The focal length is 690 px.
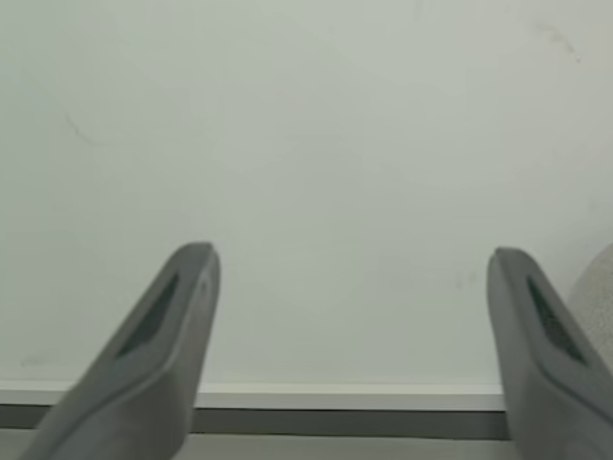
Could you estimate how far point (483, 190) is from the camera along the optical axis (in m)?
0.597

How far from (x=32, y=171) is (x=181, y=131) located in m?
0.160

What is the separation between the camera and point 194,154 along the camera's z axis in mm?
633

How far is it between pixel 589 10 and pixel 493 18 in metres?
0.074

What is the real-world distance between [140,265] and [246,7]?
285 mm

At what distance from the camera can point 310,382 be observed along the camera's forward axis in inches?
28.99

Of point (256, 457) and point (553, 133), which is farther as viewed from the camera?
point (256, 457)

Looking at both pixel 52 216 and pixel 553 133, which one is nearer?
pixel 553 133

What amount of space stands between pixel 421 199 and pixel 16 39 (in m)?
0.383

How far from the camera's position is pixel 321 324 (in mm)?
698

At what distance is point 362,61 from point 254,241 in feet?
0.681

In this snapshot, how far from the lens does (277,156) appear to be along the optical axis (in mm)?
618

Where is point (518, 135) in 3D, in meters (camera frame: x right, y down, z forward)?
(0.179, -0.081, 0.567)

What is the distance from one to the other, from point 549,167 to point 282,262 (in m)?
0.267

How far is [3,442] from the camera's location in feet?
2.697

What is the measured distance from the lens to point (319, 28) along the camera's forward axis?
0.557 meters

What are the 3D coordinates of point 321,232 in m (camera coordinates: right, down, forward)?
(0.014, 0.002, 0.646)

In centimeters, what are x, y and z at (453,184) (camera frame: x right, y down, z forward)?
(13.0, -4.1, 59.9)

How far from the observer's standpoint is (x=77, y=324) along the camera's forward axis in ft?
2.470

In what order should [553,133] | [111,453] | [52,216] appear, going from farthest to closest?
[52,216] → [553,133] → [111,453]

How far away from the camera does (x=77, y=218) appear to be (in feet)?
2.261

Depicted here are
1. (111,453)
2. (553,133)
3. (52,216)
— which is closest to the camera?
(111,453)
